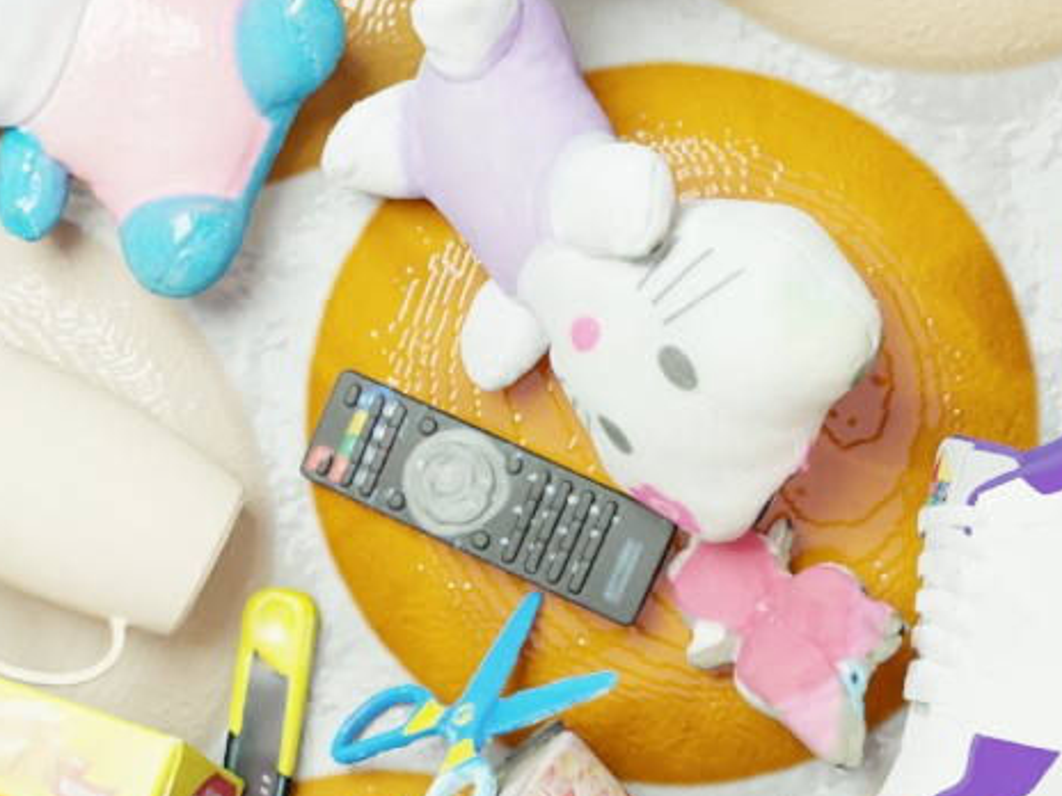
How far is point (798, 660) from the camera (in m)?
0.740
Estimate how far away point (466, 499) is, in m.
0.776
